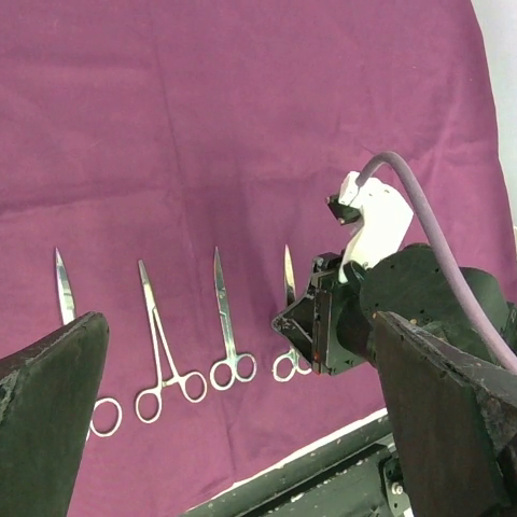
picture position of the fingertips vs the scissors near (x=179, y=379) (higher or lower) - Higher.
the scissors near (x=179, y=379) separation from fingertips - 29.6 centimeters.
